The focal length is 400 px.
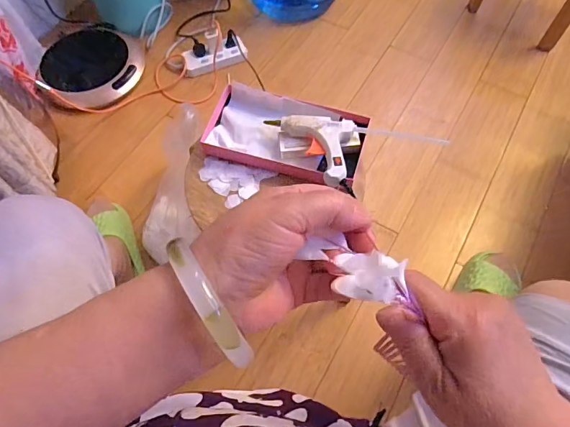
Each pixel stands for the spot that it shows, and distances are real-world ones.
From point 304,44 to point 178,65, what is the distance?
331 millimetres

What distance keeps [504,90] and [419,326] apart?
1.00 meters

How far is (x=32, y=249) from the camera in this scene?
36.8 cm

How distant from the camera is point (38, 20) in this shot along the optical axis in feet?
3.30

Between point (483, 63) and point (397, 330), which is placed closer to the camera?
point (397, 330)

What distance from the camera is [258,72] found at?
102.9cm

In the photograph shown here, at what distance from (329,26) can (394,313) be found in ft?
3.45

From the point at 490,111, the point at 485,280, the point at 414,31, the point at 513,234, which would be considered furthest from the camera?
the point at 414,31

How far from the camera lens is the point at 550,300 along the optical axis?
13.82 inches

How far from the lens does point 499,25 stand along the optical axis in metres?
1.11

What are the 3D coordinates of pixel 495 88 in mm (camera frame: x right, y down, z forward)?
(532, -317, 1020)

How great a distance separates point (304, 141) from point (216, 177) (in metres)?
0.13

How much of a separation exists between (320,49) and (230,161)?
0.62m

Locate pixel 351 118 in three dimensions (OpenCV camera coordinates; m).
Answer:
(0.096, -0.136, 0.579)

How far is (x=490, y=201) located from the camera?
0.89 metres

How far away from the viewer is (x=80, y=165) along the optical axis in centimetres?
93.6

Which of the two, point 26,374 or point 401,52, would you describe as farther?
point 401,52

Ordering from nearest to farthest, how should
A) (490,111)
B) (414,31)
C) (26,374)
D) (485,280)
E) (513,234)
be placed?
(26,374)
(485,280)
(513,234)
(490,111)
(414,31)

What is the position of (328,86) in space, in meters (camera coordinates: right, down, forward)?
(0.109, -0.317, 1.008)

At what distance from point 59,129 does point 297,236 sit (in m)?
0.93

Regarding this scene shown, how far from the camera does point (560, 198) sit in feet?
2.88

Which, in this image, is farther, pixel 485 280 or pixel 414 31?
pixel 414 31

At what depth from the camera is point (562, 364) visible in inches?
12.31
